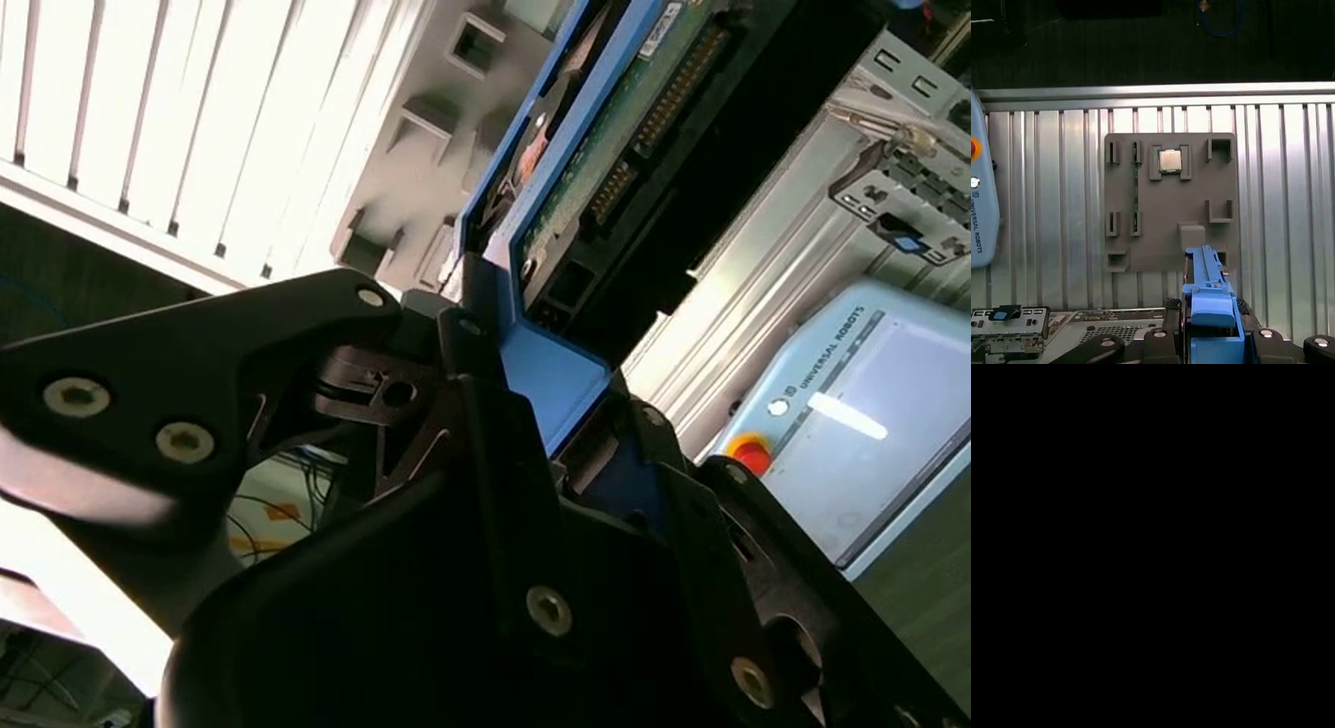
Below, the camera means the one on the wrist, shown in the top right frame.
the chip at x=1170, y=161 real width (centimetres): 3.4
Euclidean distance the chip at x=1170, y=161 to the grey fixture plate at x=1170, y=200 (centimetres): 6.1
camera-to-chip at x=1170, y=161 distance (centimetres): 46.0
